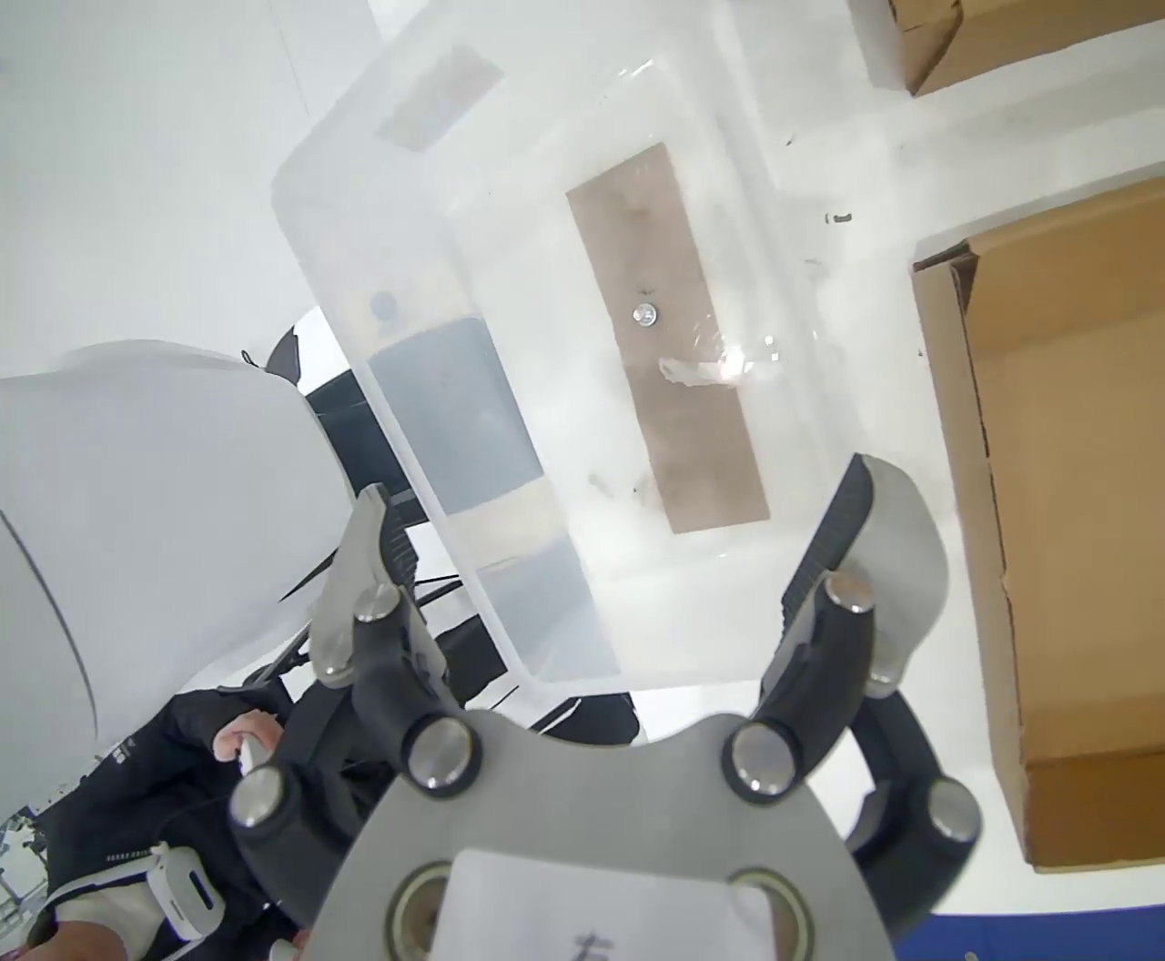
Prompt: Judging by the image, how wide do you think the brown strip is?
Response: 2.2 in

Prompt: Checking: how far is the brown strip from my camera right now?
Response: 10.4 in

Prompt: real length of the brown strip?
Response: 8.5 in

